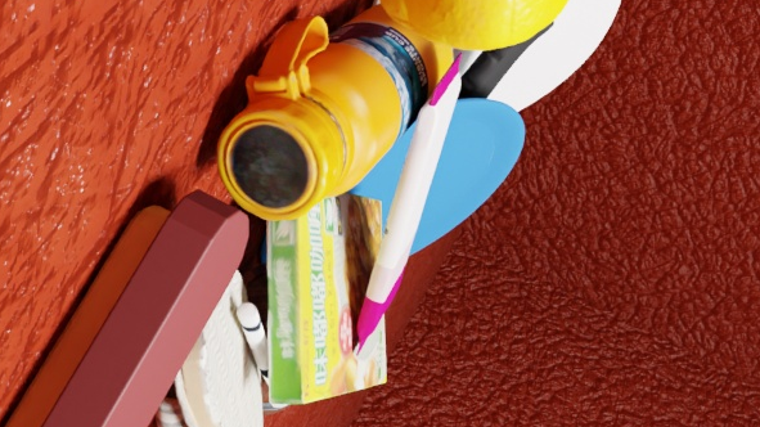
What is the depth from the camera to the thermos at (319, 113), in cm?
68.6
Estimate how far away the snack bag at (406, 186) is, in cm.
74.7
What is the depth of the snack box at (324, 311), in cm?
76.8
